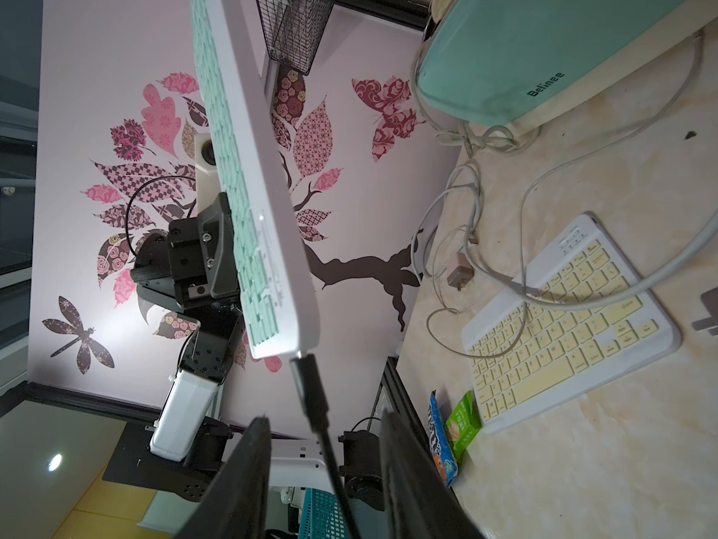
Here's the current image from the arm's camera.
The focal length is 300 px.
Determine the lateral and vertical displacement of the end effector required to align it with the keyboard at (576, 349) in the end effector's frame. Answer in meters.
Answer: Go 0.254 m to the right and 0.123 m down.
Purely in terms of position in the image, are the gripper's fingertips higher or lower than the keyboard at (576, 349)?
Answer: In the image, the gripper's fingertips appear lower than the keyboard at (576, 349).
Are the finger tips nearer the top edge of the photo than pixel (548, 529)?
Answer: Yes.
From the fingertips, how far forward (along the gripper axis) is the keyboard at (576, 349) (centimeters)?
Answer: Looks like 17.3 cm.
